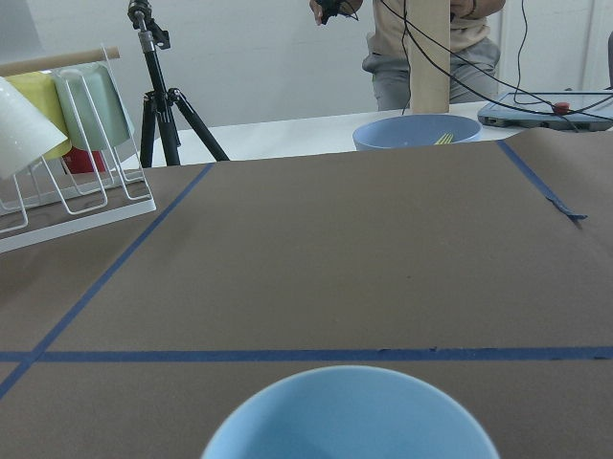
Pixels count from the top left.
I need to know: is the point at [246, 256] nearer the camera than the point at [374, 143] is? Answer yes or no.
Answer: yes
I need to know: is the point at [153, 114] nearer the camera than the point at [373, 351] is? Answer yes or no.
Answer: no
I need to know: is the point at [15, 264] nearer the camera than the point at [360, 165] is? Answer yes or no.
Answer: yes
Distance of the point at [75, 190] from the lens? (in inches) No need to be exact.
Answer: 23
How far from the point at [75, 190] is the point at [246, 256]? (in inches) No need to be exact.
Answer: 13
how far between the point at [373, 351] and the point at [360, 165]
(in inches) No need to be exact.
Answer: 13
